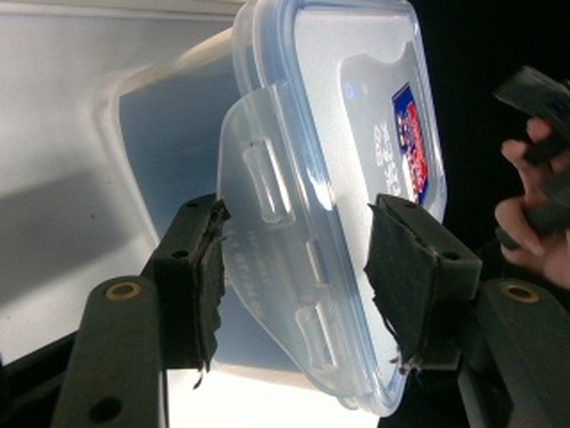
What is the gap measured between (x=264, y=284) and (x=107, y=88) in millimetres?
87

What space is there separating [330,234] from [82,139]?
0.084 m

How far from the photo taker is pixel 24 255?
9.7 centimetres

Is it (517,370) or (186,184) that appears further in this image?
(186,184)

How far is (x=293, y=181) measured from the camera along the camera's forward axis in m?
0.086

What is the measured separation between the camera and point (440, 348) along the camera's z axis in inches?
2.99

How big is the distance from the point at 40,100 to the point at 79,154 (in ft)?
0.060

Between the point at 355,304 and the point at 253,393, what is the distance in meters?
0.095

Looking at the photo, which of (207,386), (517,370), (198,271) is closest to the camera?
(517,370)

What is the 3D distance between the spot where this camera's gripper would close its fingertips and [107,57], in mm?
91

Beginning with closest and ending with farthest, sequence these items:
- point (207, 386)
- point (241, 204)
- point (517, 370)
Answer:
point (517, 370) < point (241, 204) < point (207, 386)

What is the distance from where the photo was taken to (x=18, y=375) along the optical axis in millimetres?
57

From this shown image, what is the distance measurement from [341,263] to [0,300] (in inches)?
3.32

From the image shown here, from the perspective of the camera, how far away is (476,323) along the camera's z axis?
0.068 m

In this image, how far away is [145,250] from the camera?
12.3 cm

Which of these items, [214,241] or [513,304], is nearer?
[513,304]

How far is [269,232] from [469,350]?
4.7 centimetres

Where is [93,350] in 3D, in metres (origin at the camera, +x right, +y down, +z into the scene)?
(-0.027, 0.019, 0.053)

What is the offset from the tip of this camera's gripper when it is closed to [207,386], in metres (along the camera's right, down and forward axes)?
(-0.032, 0.057, 0.030)

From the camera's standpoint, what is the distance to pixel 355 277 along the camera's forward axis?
9.7 centimetres

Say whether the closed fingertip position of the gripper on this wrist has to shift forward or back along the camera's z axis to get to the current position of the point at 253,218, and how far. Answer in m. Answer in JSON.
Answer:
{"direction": "back", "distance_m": 0.020}

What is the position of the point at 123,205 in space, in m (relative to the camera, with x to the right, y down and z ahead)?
(-0.054, -0.003, 0.126)

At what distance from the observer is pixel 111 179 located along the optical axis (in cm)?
12.4

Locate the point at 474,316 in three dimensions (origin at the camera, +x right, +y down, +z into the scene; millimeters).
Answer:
(33, 18, 69)

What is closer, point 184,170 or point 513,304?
point 513,304

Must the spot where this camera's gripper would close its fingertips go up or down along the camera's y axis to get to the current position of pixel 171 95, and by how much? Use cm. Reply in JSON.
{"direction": "up", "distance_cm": 4.0}

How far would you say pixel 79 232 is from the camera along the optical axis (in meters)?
0.111
